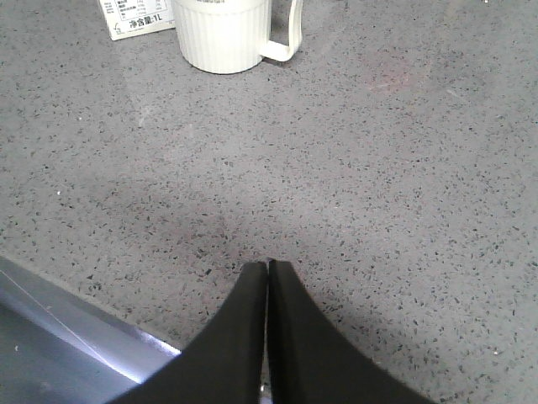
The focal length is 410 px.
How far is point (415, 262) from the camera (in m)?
0.241
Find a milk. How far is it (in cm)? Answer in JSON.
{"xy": [135, 18], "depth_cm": 35.1}
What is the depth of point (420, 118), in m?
0.317
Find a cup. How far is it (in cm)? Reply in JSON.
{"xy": [224, 31], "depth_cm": 30.7}
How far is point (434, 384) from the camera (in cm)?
20.3
